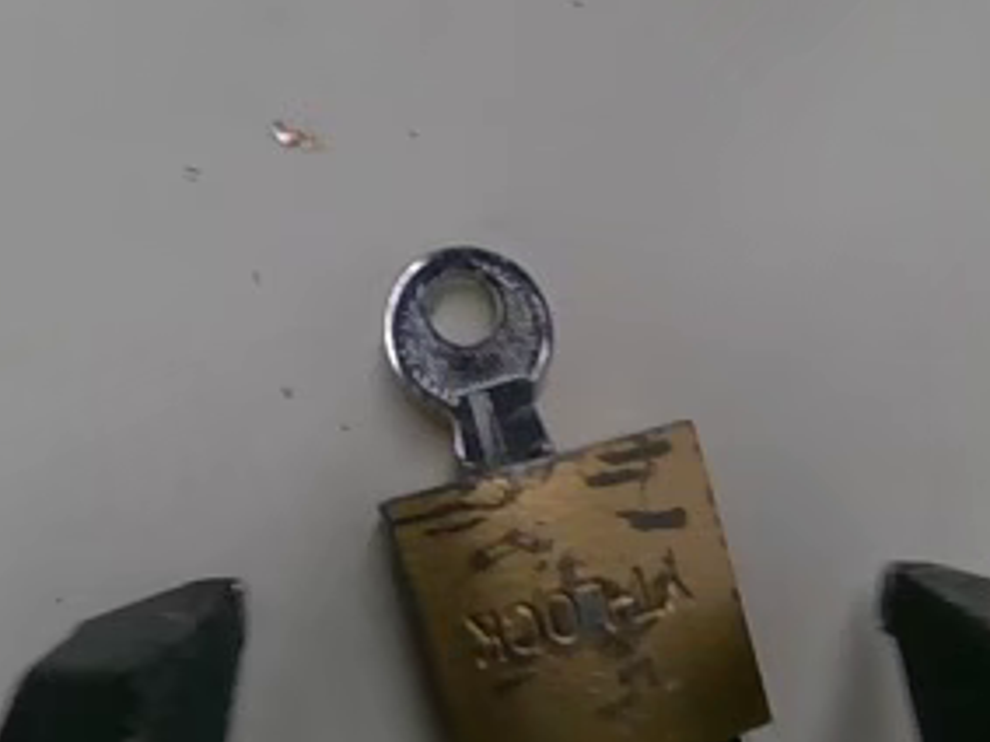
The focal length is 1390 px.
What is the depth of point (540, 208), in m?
0.113
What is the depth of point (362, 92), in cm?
11.3
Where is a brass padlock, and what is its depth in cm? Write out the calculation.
Position in the image: (568, 579)
Edge pixels: (424, 658), (732, 577)
Span in the image = √((732 − 424)² + (658 − 577)²) = 318 px
Physical span ≈ 2.4 cm
Depth = focal length × physical span / span in the image = 1390 × 2.4 / 318 = 10.5 cm
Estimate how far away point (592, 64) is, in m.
0.115
